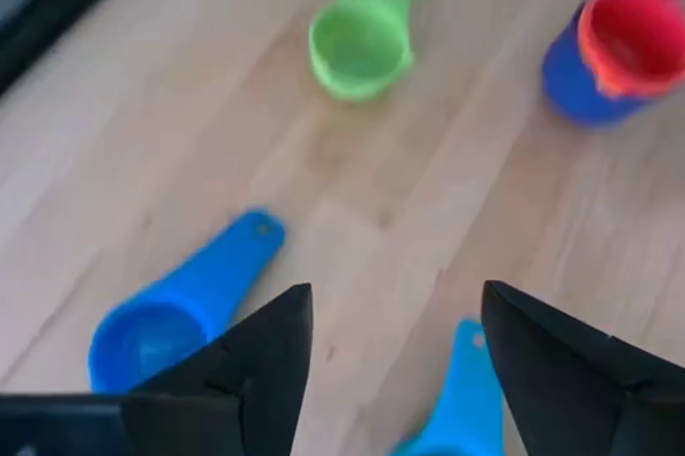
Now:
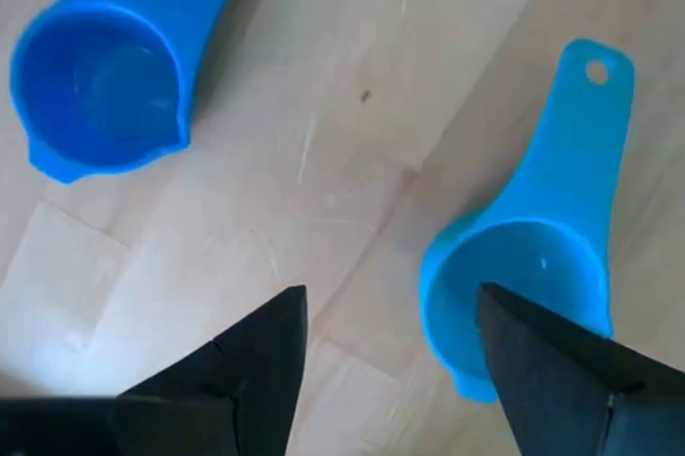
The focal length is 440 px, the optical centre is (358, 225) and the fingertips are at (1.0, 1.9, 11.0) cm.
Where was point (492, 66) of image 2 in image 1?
[413, 332]
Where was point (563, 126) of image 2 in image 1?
[460, 376]
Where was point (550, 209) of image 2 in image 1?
[461, 439]
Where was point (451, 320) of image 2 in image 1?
out of view
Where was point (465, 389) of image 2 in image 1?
out of view
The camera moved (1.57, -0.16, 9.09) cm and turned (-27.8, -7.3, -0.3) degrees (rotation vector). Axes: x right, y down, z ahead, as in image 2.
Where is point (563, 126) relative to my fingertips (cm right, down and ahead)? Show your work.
In image 1: (460, 376)
Lens distortion: small
With the camera's turn undone = (460, 376) rotated by (27.8, 7.3, 0.3) degrees = (516, 158)
Parallax in x = 516 − 563 = -47 px
Pixels from centre = 516 − 358 = 158 px
Depth = (focal length × move right − pixels from centre × move ahead) ÷ parallax = (440 × 1.57 − 158 × 9.09) ÷ (-47) = (690.8 − 1436.22) ÷ (-47) = -745.42 ÷ (-47) = 15.9 cm
Right of the camera = (x − centre x) × depth ÷ focal length = (563 − 358) × 15.9 ÷ 440 = 7.4 cm
Down from the camera = (y − centre y) × depth ÷ focal length = (126 − 225) × 15.9 ÷ 440 = -3.6 cm
Offset = (right, down, depth) − fingertips = (7.4, -3.6, 15.9) − (1.0, 1.9, 11.0) = (6.4, -5.5, 4.9) cm
Between the fingers? no
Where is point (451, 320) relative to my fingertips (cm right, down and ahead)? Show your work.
In image 1: out of view, so can't triangulate
Depth ≈ 17.3 cm
Right of the camera = (x − centre x) × depth ÷ focal length = (451 − 358) × 17.3 ÷ 440 = 3.7 cm
Down from the camera = (y − centre y) × depth ÷ focal length = (320 − 225) × 17.3 ÷ 440 = 3.7 cm
Offset = (right, down, depth) − fingertips = (3.7, 3.7, 17.3) − (1.0, 1.9, 11.0) = (2.7, 1.8, 6.3) cm
Between the fingers? no
